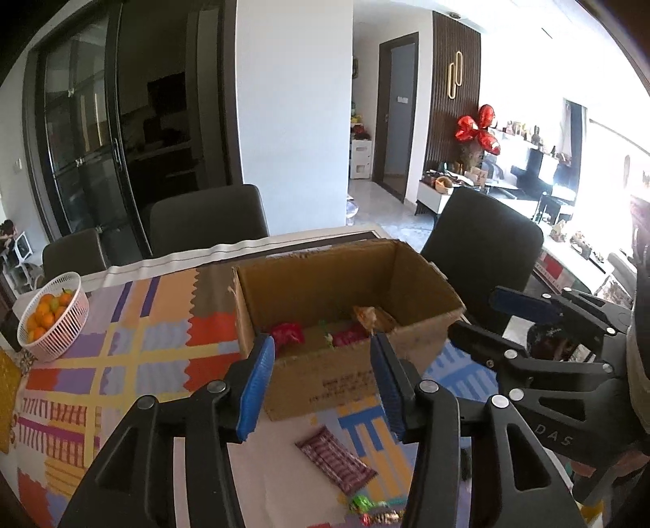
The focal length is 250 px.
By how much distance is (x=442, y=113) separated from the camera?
187.7cm

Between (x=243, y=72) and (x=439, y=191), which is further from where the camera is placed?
(x=439, y=191)

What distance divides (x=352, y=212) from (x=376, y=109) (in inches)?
80.15

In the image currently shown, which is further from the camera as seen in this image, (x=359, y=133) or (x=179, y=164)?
(x=359, y=133)

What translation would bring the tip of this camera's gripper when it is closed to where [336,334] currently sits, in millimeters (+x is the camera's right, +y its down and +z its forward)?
(24, 56, 252)

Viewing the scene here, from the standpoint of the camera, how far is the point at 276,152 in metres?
1.187

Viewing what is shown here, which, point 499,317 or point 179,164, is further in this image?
point 179,164

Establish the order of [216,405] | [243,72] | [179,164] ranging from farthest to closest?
[179,164] > [243,72] > [216,405]

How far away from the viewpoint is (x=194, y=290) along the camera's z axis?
0.480 m

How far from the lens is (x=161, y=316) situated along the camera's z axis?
41.7 cm

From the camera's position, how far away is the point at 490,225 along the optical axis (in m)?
0.633

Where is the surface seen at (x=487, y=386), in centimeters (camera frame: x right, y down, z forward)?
(26.3, 17.4, 30.4)

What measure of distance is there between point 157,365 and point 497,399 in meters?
0.440

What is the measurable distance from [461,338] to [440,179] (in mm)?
2371

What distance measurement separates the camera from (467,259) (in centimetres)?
70.7

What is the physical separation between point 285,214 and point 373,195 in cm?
189.0

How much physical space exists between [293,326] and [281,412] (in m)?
0.132

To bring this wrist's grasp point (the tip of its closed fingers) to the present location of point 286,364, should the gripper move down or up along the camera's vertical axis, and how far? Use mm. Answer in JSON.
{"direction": "down", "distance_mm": 37}

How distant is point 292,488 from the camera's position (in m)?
0.210

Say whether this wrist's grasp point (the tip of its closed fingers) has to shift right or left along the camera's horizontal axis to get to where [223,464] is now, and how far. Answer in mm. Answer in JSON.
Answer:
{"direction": "left", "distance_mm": 25}

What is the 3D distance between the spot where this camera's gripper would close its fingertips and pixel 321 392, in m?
0.152

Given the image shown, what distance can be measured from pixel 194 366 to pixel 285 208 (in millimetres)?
1194

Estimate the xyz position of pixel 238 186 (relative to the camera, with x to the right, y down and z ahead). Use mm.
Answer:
(-253, -273, 693)

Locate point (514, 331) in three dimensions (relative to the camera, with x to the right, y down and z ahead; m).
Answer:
(1.308, 0.375, 1.289)

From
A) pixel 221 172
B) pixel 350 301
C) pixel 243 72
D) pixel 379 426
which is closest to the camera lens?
pixel 379 426

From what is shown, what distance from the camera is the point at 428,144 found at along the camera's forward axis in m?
2.093

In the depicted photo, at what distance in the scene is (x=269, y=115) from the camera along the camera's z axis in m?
1.054
